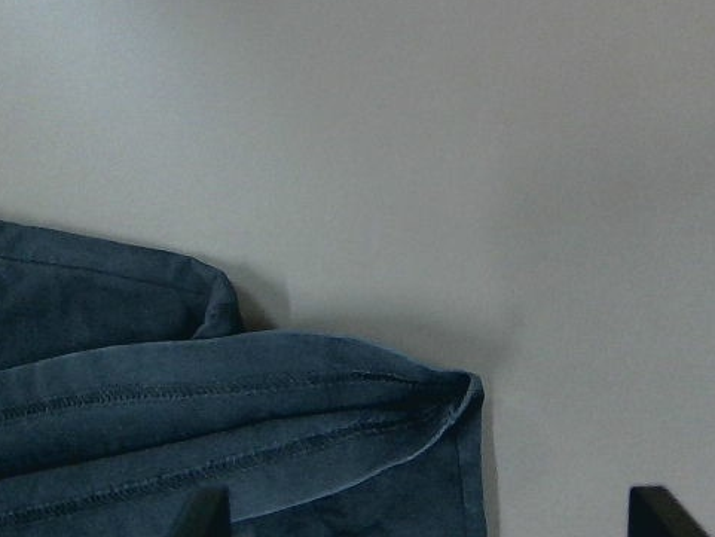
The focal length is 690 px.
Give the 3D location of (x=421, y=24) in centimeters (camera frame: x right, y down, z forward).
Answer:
(2.7, -10.3, 28.8)

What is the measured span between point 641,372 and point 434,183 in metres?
0.106

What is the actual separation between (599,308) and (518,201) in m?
0.052

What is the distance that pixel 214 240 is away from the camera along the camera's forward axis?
28.9 centimetres

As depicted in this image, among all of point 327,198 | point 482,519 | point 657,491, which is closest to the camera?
point 657,491

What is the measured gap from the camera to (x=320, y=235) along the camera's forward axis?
28.2 centimetres

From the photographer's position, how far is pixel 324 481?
0.246 m

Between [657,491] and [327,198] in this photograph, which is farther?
[327,198]

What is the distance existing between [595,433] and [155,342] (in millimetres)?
168

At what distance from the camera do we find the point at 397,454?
24.9cm

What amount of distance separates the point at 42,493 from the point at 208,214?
0.123 metres

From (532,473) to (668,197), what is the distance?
11.8 centimetres

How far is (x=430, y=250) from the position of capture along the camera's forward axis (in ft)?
0.895

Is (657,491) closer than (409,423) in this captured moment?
Yes

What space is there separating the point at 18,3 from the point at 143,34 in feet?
0.228

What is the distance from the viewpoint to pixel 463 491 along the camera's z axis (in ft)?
0.830

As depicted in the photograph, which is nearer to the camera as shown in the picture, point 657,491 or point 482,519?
point 657,491

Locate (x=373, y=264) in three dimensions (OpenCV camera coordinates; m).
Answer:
(0.007, -0.002, 0.277)

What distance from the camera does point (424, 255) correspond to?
10.76 inches

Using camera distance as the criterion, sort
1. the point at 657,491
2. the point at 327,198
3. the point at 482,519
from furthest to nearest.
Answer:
the point at 327,198
the point at 482,519
the point at 657,491

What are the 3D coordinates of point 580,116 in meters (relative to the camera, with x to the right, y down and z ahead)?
(0.089, -0.061, 0.272)

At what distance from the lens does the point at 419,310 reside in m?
0.270

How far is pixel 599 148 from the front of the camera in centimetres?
26.9
